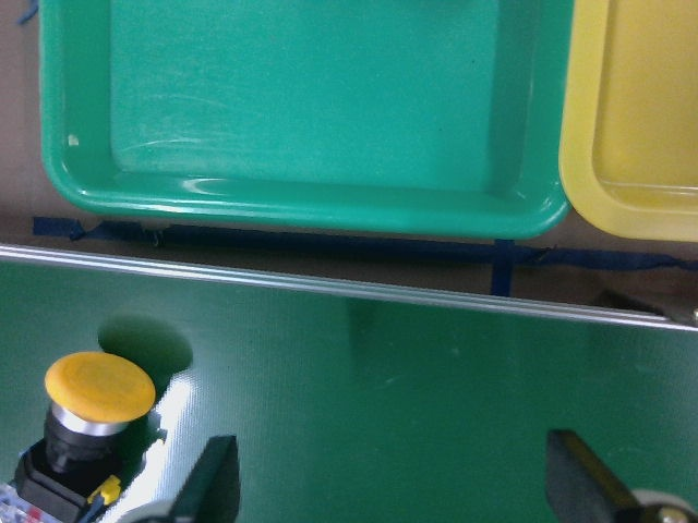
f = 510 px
Question: Relative to my gripper, is the yellow button at pixel x=103, y=387 on the left or the right?
a: left b: right
Answer: a

Question: How far does the TCP still need to travel forward to reach the level of the yellow button at pixel x=103, y=387?
a: 0.03 meters b: 0.14 meters c: 0.07 meters
Answer: a

